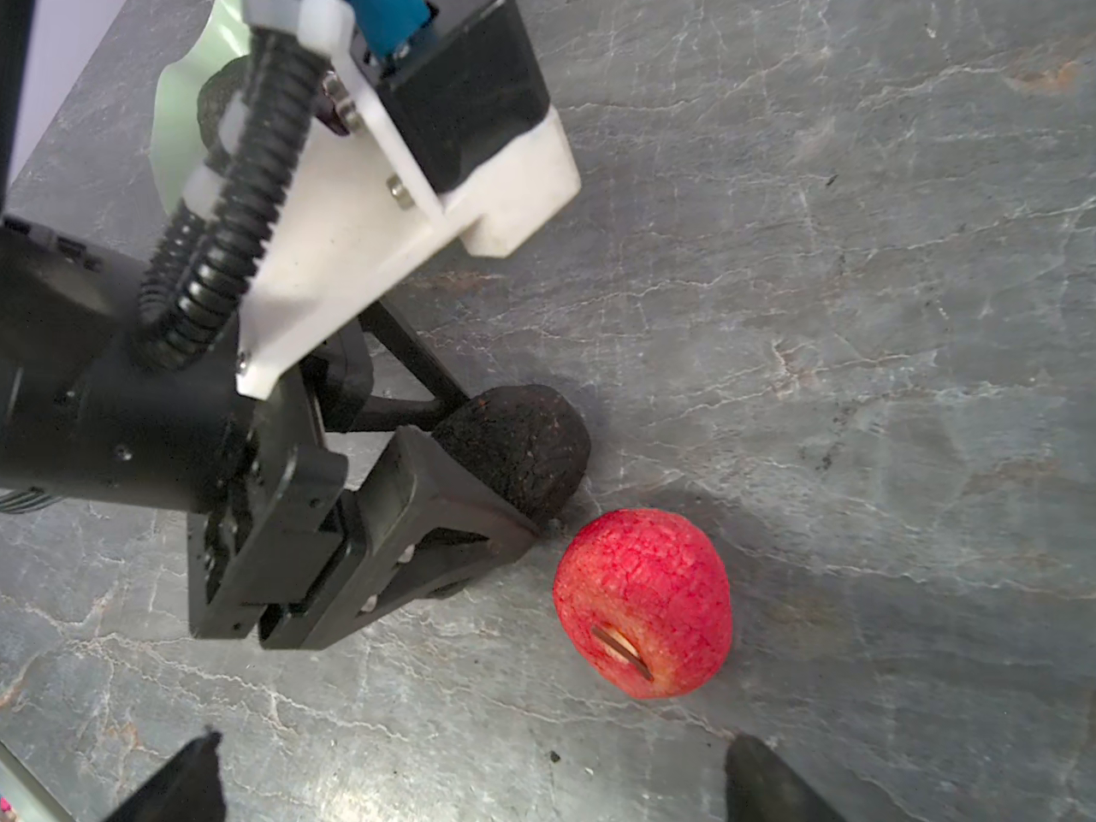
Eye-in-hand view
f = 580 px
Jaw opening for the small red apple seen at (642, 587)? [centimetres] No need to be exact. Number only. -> 5
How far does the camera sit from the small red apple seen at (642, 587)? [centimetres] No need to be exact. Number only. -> 16
